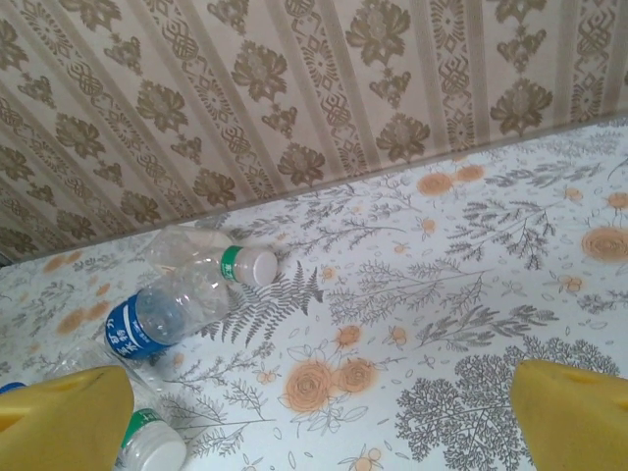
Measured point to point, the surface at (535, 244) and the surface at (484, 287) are 6.5 centimetres apart.
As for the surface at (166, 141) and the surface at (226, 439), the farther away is the surface at (166, 141).
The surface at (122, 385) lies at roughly 9.0 centimetres from the camera.
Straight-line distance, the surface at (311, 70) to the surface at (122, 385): 42.2 centimetres.
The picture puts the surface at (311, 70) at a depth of 44.3 centimetres.
